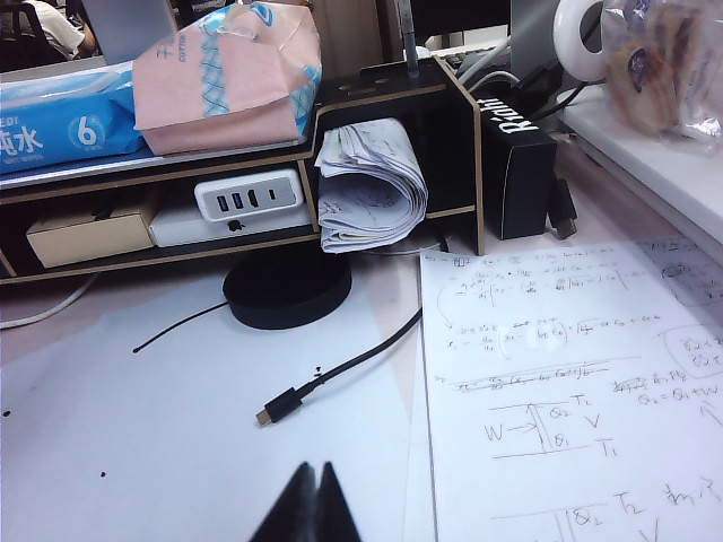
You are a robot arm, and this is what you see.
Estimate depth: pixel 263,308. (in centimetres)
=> 36.2 cm
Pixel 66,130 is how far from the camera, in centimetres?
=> 35.7 cm
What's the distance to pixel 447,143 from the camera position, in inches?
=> 18.8 in
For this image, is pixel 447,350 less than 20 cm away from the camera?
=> no
